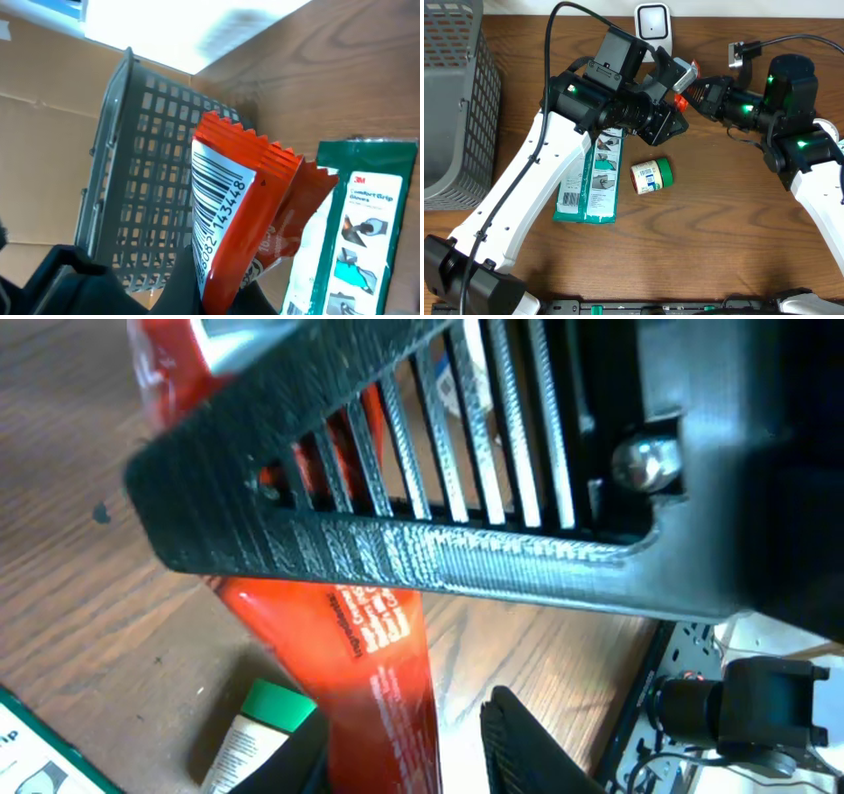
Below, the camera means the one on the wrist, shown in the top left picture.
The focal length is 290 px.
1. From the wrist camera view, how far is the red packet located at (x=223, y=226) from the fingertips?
approx. 1.3 inches
